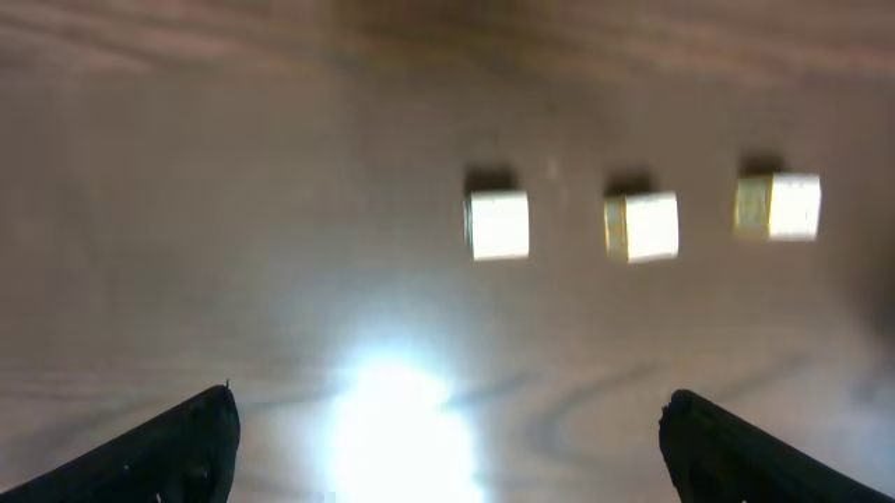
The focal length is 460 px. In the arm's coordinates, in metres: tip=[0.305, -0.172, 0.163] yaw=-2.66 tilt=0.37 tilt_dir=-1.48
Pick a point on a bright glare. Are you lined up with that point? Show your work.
Bright glare: pixel (402, 449)
Going straight down, the gripper lands at: (404, 276)
Error right in the image ≈ -0.002 m
Error up in the image ≈ -0.110 m
Image right, in the arm's axes = (cos(yaw), sin(yaw)) = (cos(-2.66), sin(-2.66)) = (-0.886, -0.463)
Image up, in the arm's axes = (-sin(yaw), cos(yaw)) = (0.463, -0.886)
Move = error right × image right + error up × image up = -0.002 × (-0.886, -0.463) + (-0.110) × (0.463, -0.886) = (-0.049, 0.098) m
Goal = tip + move = (0.305, -0.172) + (-0.049, 0.098) = (0.256, -0.074) m
Distance to move = √((-0.049)² + 0.098²) = 0.110 m
Lined up (within 0.02 m)? 0.110 ≥ 0.02, so no
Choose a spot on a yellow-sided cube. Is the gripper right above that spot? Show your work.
Yellow-sided cube: pixel (641, 215)
Going straight down, the gripper lands at: (404, 276)
Error right in the image ≈ 0.128 m
Error up in the image ≈ 0.037 m
Image right, in the arm's axes = (cos(yaw), sin(yaw)) = (cos(-2.66), sin(-2.66)) = (-0.886, -0.463)
Image up, in the arm's axes = (-sin(yaw), cos(yaw)) = (0.463, -0.886)
Move = error right × image right + error up × image up = 0.128 × (-0.886, -0.463) + 0.037 × (0.463, -0.886) = (-0.096, -0.092) m
Goal = tip + move = (0.305, -0.172) + (-0.096, -0.092) = (0.209, -0.264) m
Distance to move = √((-0.096)² + (-0.092)²) = 0.133 m
Lined up (within 0.02 m)? 0.133 ≥ 0.02, so no
